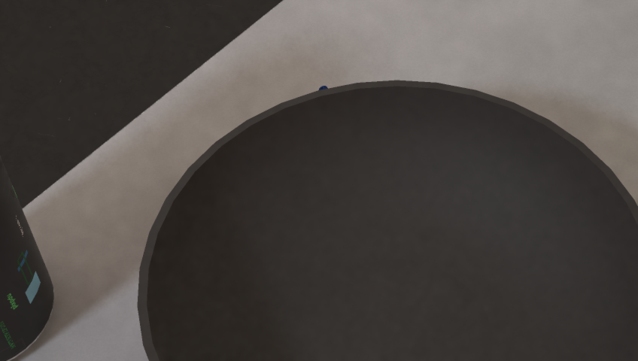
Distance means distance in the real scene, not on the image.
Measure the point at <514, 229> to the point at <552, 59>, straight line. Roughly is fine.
~4 in

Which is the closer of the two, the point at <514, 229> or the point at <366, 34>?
the point at <514, 229>

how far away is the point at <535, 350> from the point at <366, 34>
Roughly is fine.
~7 in

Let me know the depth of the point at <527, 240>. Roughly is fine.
~16 in

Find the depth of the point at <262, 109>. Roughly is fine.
~19 in

